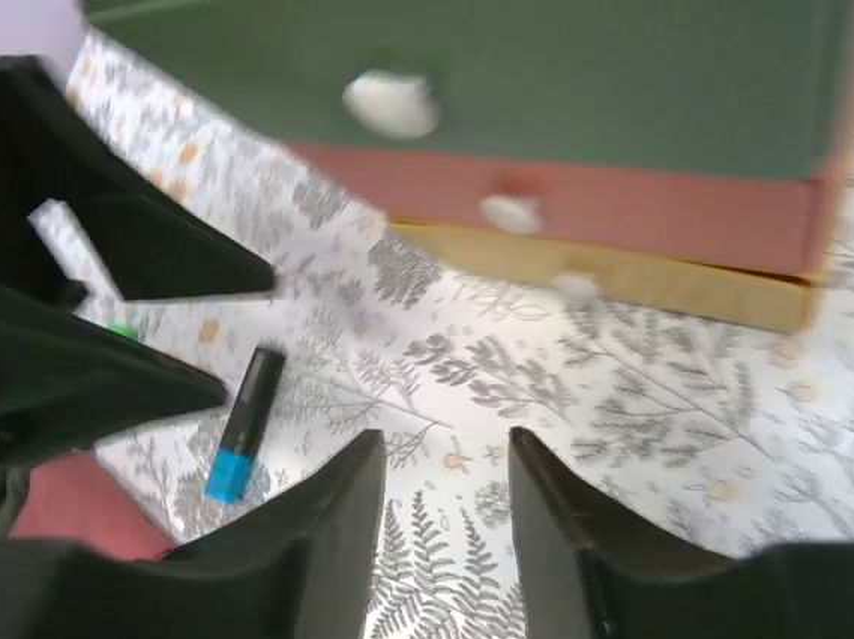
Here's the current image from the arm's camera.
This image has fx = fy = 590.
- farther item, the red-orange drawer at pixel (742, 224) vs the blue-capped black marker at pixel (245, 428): the blue-capped black marker
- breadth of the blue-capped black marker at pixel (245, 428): 1.0 inches
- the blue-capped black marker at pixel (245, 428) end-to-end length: 4.2 inches
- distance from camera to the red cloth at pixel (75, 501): 17.6 inches
